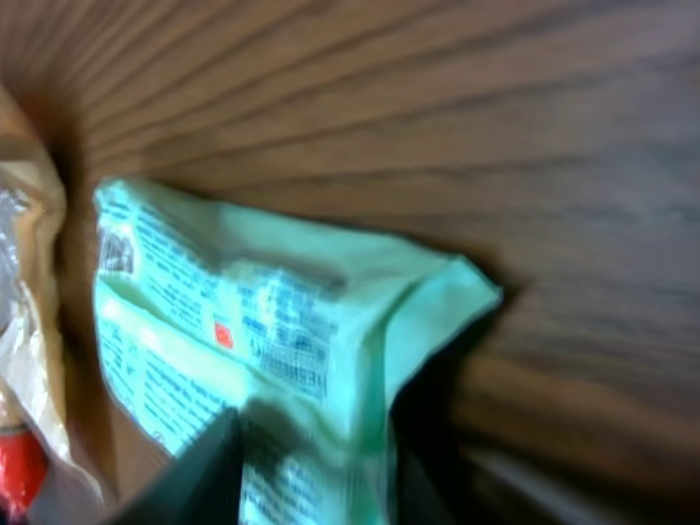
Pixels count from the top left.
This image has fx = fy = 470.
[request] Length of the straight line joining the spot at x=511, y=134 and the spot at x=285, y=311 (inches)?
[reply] 1.8
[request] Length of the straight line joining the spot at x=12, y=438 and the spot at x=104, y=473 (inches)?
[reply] 5.8
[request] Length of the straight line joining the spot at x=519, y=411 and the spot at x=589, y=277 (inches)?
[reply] 1.0
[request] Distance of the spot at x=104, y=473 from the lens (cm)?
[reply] 24.2
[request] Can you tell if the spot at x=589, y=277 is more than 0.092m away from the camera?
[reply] No.
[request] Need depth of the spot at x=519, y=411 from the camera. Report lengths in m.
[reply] 0.077
